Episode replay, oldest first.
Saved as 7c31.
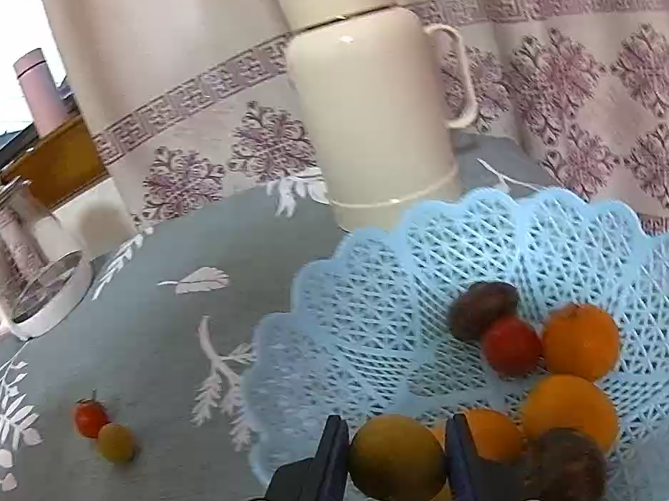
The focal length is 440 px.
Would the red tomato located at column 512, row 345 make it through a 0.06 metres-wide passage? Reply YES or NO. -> YES
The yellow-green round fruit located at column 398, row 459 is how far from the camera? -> 0.106 metres
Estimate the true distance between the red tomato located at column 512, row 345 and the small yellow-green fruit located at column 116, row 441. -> 0.244 metres
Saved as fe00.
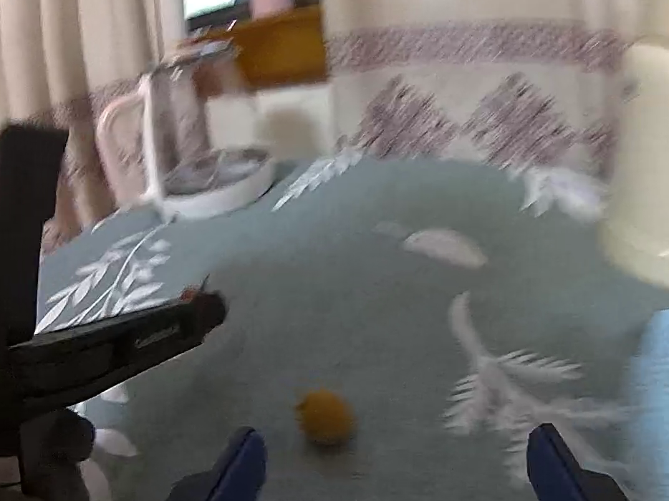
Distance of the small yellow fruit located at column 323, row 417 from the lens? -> 0.204 metres
